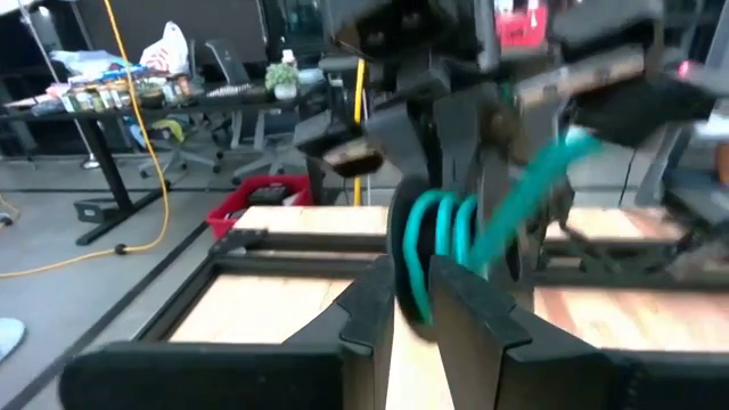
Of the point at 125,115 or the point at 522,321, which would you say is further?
the point at 125,115

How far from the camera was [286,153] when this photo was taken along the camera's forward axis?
2773 millimetres

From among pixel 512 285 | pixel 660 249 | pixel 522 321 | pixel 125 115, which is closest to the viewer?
pixel 522 321

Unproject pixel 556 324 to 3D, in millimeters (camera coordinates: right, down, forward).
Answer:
(183, 112, 355)

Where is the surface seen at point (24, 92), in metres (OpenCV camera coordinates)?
(-3.238, -1.092, 3.443)

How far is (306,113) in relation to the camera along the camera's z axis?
1845mm

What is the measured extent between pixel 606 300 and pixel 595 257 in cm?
4.5

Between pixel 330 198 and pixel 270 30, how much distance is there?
171.2 cm

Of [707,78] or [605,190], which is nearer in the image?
[707,78]

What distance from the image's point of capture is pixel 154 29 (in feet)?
9.874

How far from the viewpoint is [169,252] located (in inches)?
80.58

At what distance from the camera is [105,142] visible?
2.339 metres

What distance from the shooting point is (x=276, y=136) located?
2654mm

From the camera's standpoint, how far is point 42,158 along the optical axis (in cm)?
382.0

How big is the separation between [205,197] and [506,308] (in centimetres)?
286.0

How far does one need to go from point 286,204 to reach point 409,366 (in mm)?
1791

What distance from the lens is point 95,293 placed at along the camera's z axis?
1.775 m
